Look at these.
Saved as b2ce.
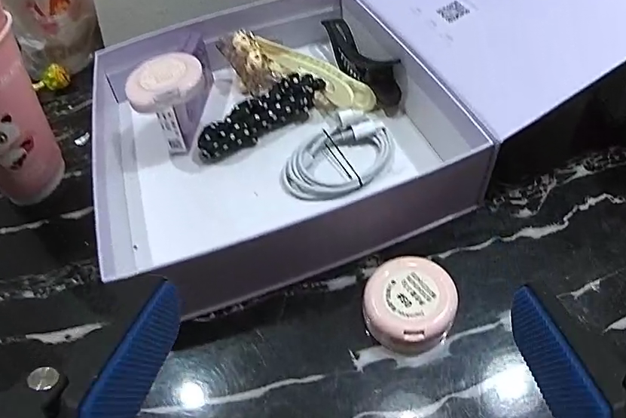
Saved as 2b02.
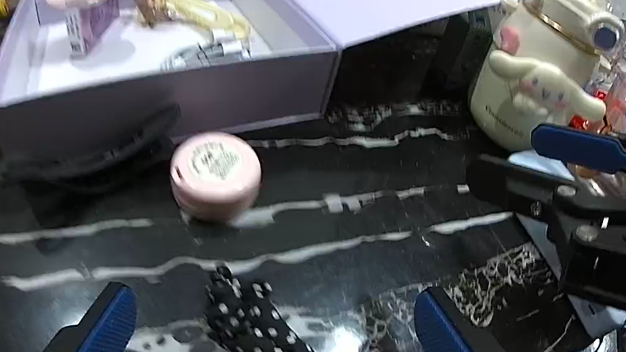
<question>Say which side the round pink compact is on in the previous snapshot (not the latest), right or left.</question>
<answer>Right</answer>
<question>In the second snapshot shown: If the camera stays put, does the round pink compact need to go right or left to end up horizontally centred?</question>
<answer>Right</answer>
